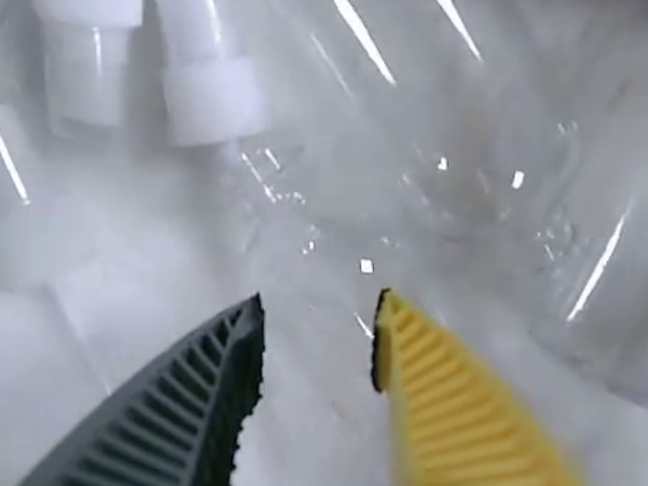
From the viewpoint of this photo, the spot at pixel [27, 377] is 17.4 centimetres away.
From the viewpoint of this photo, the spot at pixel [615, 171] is 17.9 centimetres away.
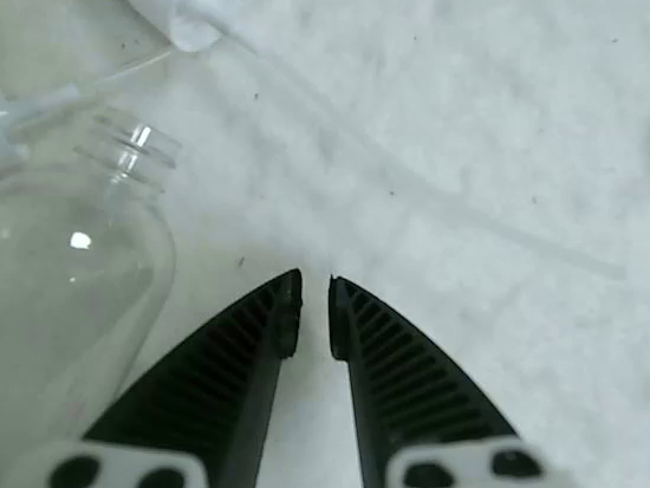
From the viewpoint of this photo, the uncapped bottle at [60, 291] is 13.7 centimetres away.
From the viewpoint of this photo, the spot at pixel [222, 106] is 14.4 centimetres away.
